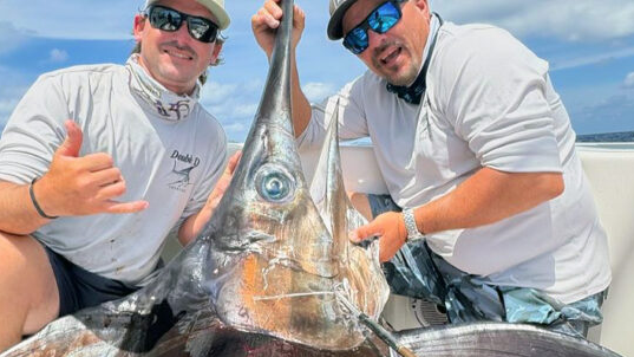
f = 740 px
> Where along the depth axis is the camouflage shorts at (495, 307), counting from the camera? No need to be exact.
Approx. 131 cm.
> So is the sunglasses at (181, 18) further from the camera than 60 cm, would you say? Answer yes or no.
Yes.
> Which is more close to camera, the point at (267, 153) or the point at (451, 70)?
The point at (267, 153).
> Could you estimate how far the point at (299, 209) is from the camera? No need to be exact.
Approx. 104 cm.
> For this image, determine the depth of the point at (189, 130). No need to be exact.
Approx. 146 cm.
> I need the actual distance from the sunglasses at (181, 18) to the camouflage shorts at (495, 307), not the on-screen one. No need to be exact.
Approx. 77 cm.
